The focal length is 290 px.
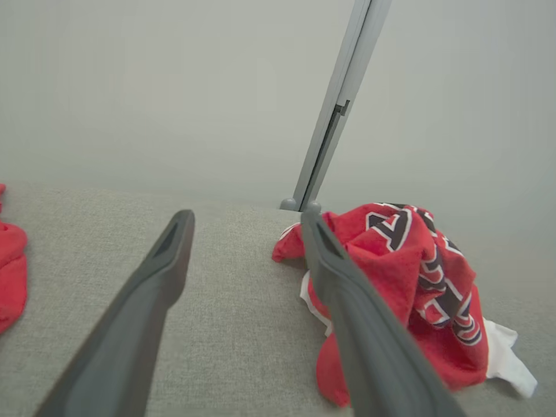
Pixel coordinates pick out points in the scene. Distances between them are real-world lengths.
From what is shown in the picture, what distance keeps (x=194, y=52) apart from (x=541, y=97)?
0.827m

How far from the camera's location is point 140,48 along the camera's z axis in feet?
1.679

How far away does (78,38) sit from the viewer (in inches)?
19.03

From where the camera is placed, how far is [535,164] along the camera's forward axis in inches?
32.27

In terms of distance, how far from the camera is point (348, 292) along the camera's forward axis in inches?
2.87

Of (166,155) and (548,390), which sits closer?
(548,390)

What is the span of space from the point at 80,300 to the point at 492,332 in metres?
0.373

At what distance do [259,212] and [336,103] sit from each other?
14.77 inches

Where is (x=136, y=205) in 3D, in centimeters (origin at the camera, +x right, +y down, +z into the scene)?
(-18.0, -0.3, 35.0)

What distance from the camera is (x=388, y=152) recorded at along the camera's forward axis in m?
0.724

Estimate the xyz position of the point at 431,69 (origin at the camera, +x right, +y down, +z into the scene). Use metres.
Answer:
(0.334, -0.304, 0.632)

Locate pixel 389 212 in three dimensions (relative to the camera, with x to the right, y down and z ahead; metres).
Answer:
(0.081, 0.003, 0.215)

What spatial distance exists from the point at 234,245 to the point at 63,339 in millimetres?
174

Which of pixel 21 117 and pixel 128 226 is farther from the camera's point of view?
pixel 21 117

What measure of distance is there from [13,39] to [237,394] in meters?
0.690

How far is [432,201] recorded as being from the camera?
32.61 inches

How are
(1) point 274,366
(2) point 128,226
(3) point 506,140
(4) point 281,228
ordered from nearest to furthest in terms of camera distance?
(1) point 274,366 → (2) point 128,226 → (4) point 281,228 → (3) point 506,140

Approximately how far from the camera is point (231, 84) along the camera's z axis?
577 millimetres

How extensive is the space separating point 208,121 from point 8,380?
53.8cm

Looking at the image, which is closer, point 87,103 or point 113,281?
point 113,281

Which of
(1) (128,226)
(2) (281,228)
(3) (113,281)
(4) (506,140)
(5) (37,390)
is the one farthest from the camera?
(4) (506,140)

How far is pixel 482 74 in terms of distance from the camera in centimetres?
65.7

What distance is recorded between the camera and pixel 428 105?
2.211 feet
